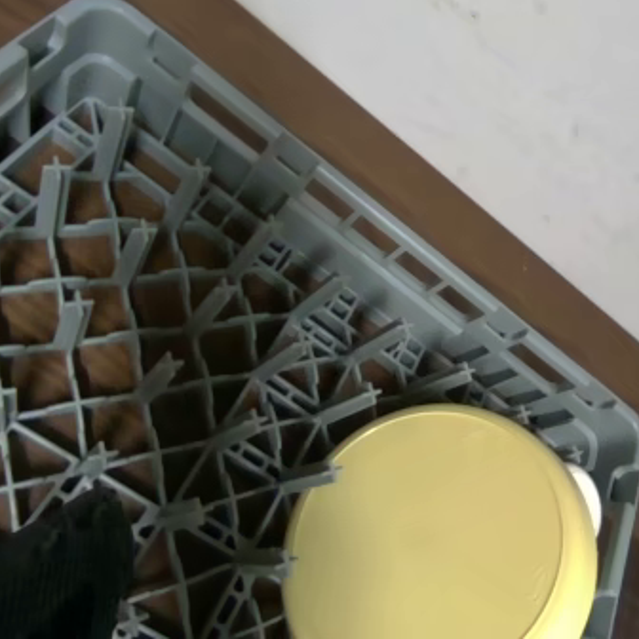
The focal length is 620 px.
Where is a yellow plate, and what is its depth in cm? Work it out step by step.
Position in the image: (444, 546)
Opposite edges: (291, 522), (588, 522)
Size in pixels = 588 - 291 = 297 px
Physical size ~ 17.0 cm
Distance = focal length * physical size / size in pixels = 620 * 17.0 / 297 = 35.5 cm
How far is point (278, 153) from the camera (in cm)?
40.8
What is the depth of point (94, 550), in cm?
8.5
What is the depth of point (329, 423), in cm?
43.3
